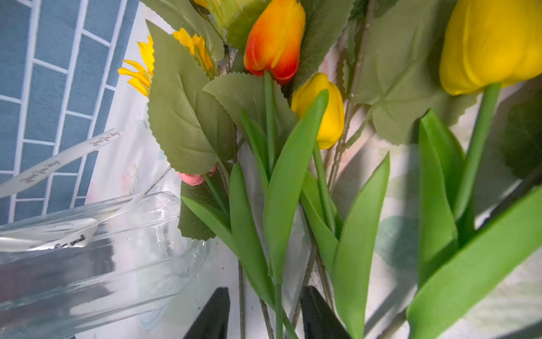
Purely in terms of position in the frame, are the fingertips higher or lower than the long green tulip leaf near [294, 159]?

Lower

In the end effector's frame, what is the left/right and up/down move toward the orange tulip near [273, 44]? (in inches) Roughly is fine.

Right 0 inches, up 4 inches

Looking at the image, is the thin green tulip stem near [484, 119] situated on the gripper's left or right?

Right

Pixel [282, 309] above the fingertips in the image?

No

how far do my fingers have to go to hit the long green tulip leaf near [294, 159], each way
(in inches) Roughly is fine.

Right 1 inch, up 2 inches, forward 1 inch

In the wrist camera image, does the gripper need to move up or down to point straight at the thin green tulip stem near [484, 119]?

Up

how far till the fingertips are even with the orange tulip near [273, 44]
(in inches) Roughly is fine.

3 inches

